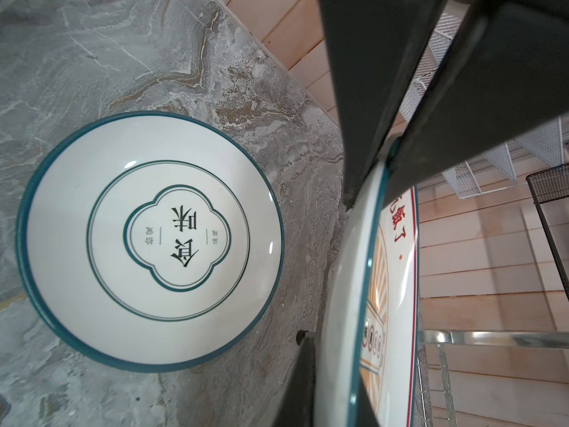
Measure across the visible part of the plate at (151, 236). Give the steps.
True span ≈ 18.7 cm
Opposite edges: (150, 111), (150, 371)
Span in the image = 371 - 111 = 260 px
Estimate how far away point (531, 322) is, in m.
0.486
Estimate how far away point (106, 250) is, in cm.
18.6
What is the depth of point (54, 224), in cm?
16.3
